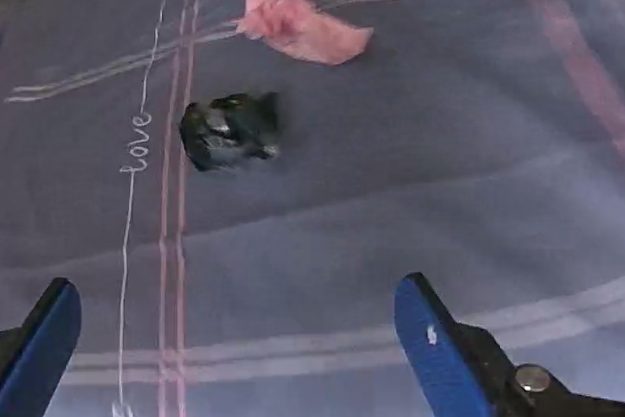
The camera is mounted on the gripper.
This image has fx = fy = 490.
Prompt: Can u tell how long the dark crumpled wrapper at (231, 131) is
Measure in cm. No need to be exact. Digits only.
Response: 7

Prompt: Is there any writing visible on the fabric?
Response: Yes, there is.

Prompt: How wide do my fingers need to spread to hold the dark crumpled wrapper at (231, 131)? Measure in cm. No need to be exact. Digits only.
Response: 5

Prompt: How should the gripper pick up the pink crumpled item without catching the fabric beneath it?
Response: It should pinch a raised part of the item gently and lift it straight up.

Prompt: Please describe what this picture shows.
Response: Two blue-and-black gripper jaws are open over a greyish-blue fabric with pink and white stripes, on which lie a dark crumpled item and a pink crumpled item.

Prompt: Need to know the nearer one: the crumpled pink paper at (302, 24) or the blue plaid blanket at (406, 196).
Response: blue plaid blanket

